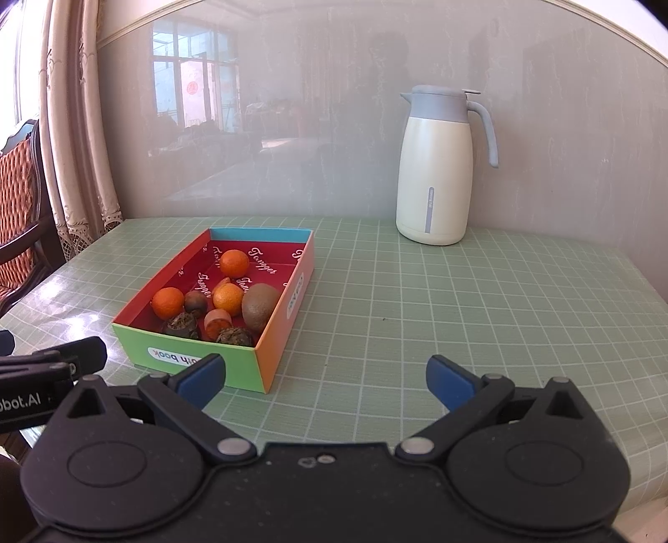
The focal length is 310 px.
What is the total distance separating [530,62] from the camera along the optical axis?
38.5 cm

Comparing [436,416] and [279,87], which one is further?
[279,87]

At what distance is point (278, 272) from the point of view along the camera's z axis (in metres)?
0.438

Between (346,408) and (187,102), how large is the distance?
689 mm

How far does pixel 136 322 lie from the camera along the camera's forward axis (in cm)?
29.1

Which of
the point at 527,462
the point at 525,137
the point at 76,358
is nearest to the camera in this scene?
the point at 527,462

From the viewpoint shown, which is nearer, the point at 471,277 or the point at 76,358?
the point at 76,358

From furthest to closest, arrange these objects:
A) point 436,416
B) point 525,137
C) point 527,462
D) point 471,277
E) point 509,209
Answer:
point 509,209, point 525,137, point 471,277, point 436,416, point 527,462

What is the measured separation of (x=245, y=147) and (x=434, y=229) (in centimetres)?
42.2

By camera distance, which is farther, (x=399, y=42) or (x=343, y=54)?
(x=343, y=54)

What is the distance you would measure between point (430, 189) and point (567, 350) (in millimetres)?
309

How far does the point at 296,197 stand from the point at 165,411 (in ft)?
2.020

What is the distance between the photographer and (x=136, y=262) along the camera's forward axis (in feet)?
1.581

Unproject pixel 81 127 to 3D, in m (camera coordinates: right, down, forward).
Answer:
(-0.640, -0.409, 0.539)

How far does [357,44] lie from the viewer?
45.3 centimetres

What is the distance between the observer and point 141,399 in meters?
0.073

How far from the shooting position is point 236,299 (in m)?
0.336

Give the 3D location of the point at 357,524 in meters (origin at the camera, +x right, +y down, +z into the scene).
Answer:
(0.005, 0.037, 0.037)

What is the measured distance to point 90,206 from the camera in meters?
0.646

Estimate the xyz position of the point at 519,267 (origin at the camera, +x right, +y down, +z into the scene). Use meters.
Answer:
(0.311, -0.028, 0.434)

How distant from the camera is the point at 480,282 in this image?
0.405m

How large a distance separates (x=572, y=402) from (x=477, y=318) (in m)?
0.297

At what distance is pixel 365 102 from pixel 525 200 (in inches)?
14.98
